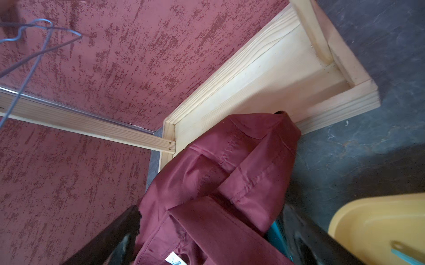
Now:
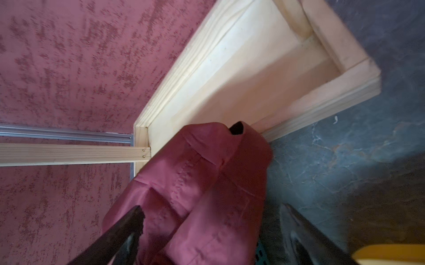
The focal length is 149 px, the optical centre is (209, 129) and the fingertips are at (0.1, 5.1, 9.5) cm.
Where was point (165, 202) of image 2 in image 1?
[215, 163]
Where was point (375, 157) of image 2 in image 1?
[374, 150]
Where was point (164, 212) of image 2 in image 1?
[215, 168]
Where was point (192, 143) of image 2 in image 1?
[238, 125]
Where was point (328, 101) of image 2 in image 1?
[342, 104]
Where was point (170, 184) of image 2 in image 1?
[221, 150]
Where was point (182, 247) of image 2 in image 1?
[239, 178]
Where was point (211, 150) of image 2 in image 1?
[254, 130]
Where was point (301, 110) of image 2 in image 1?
[321, 110]
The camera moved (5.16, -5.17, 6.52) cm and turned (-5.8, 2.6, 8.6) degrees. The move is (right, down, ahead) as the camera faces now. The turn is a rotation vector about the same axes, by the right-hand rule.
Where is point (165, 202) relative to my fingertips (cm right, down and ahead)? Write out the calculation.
Match in image 1: (215, 163)
Lens distortion: small
Corrected for the turn = (215, 163) rotated by (5.8, -2.6, -8.6) degrees = (212, 147)
Disparity in y = 147 - 202 = -55 px
Pixels from centre = 147 - 129 = 18 px
Depth = (focal length · move down - pixels from centre · move ahead) / disparity = (149 · (-5.17) - 18 · 6.52) / (-55) = (-770.33 - 117.36) / (-55) = -887.69 / (-55) = 16.1 cm
Right of the camera ≈ -4.8 cm
Down from the camera ≈ 7.4 cm
From the fingertips = (right, down, depth) - fingertips = (-4.8, 7.4, 16.1) - (0.1, 5.1, 9.5) = (-4.9, 2.3, 6.6) cm
Between the fingers? no
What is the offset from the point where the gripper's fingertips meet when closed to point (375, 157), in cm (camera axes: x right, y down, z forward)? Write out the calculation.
Match in image 1: (374, 150)
Lens distortion: small
Corrected for the turn = (374, 150) rotated by (5.8, -2.6, -8.6) degrees = (360, 111)
Disparity in y = 111 - 157 = -46 px
Pixels from centre = 111 - 129 = -18 px
Depth = (focal length · move down - pixels from centre · move ahead) / disparity = (149 · (-5.17) - (-18) · 6.52) / (-46) = (-770.33 - (-117.36)) / (-46) = -652.97 / (-46) = 14.2 cm
Right of the camera ≈ 15.8 cm
Down from the camera ≈ 2.5 cm
From the fingertips = (right, down, depth) - fingertips = (15.8, 2.5, 14.2) - (0.1, 5.1, 9.5) = (15.7, -2.6, 4.7) cm
Between the fingers? no
